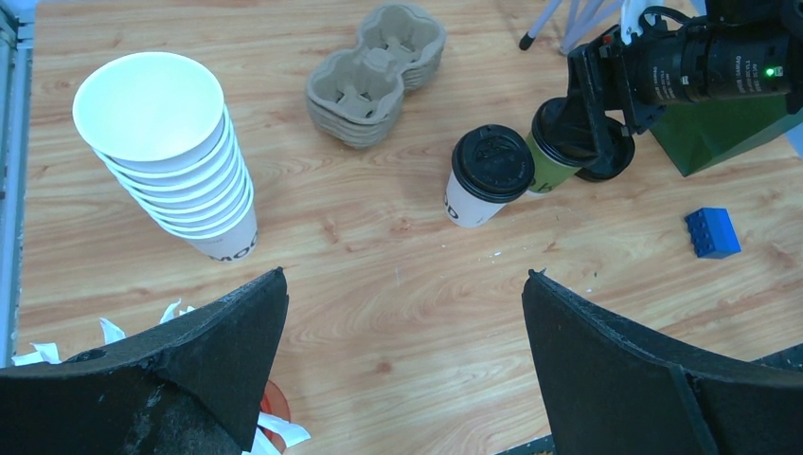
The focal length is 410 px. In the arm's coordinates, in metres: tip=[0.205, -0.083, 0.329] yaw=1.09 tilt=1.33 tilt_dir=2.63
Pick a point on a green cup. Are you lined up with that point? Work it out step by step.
Green cup: pixel (559, 165)
Going straight down, the gripper lands at: (365, 372)
Gap right in the picture ≈ 0.202 m
Gap up in the picture ≈ 0.217 m
Picture right, in the arm's axes = (cos(yaw), sin(yaw)) = (cos(1.09), sin(1.09)) = (0.462, 0.887)
Picture up, in the arm's axes = (-sin(yaw), cos(yaw)) = (-0.887, 0.462)
Move = gap right * picture right + gap up * picture up = 0.202 * (0.462, 0.887) + 0.217 * (-0.887, 0.462) = (-0.099, 0.279) m
New position = tip + move = (0.205, -0.083) + (-0.099, 0.279) = (0.106, 0.196) m
Distance to move = sqrt((-0.099)^2 + 0.279^2) = 0.296 m
Lined up (within 0.02 m)? 0.296 >= 0.02, so no
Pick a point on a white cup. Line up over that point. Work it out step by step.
White cup: pixel (149, 99)
Going straight down, the gripper lands at: (365, 372)
Gap right in the picture ≈ -0.165 m
Gap up in the picture ≈ 0.150 m
Picture right, in the arm's axes = (cos(yaw), sin(yaw)) = (cos(1.09), sin(1.09)) = (0.462, 0.887)
Picture up, in the arm's axes = (-sin(yaw), cos(yaw)) = (-0.887, 0.462)
Move = gap right * picture right + gap up * picture up = -0.165 * (0.462, 0.887) + 0.150 * (-0.887, 0.462) = (-0.209, -0.077) m
New position = tip + move = (0.205, -0.083) + (-0.209, -0.077) = (-0.004, -0.160) m
Distance to move = sqrt((-0.209)^2 + (-0.077)^2) = 0.223 m
Already lined up (within 0.02 m)? 0.223 >= 0.02, so no
